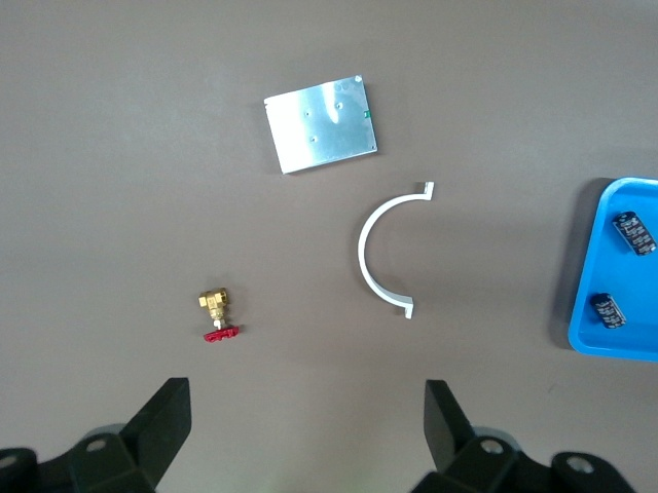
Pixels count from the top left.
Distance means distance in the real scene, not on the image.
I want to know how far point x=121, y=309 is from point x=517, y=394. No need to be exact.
64 cm
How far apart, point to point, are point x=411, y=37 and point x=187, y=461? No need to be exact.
74 cm
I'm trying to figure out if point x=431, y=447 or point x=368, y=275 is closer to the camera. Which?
Point x=431, y=447
